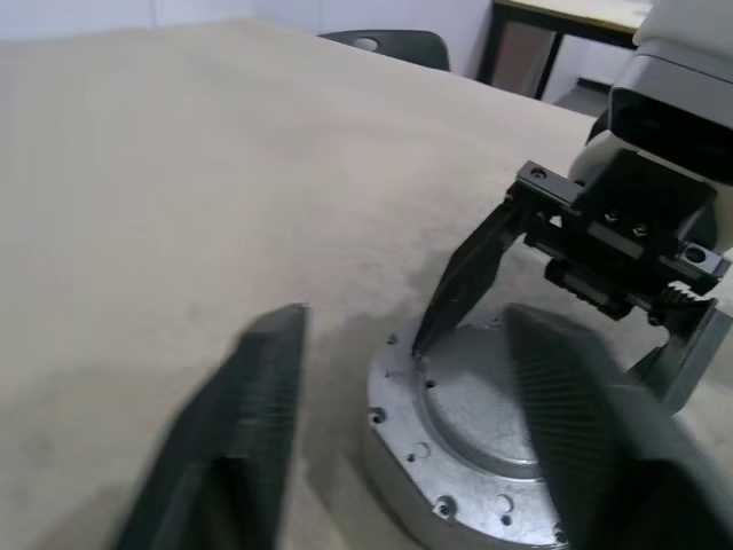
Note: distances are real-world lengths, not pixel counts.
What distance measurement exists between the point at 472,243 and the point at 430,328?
0.036 m

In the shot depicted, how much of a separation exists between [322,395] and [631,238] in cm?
12.0

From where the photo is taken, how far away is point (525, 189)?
0.165 meters

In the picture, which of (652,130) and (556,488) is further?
(652,130)

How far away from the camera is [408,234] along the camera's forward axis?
0.268m

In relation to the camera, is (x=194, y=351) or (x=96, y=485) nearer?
(x=96, y=485)

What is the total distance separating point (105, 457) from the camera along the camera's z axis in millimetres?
142

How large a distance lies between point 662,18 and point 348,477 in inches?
6.21

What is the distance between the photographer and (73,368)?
16.7 centimetres

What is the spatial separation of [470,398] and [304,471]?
0.059m

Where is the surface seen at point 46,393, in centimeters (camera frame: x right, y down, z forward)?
(-11.3, 4.1, 15.8)

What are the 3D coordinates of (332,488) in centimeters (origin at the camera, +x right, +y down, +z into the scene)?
(-1.1, 6.8, 14.5)

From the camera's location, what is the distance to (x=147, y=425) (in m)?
0.153

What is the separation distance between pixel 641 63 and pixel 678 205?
0.164ft

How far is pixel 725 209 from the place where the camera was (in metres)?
0.143

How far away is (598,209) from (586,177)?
2.1 centimetres

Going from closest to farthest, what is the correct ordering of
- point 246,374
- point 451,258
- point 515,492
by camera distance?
1. point 246,374
2. point 515,492
3. point 451,258

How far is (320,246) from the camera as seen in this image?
248 mm

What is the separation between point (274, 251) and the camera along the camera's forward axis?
9.42 inches

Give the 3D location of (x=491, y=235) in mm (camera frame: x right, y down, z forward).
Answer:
(46, -16, 166)

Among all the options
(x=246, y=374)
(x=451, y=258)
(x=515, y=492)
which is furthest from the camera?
(x=451, y=258)

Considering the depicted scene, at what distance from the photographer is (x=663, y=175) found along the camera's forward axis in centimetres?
14.3

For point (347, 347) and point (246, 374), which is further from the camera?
point (347, 347)
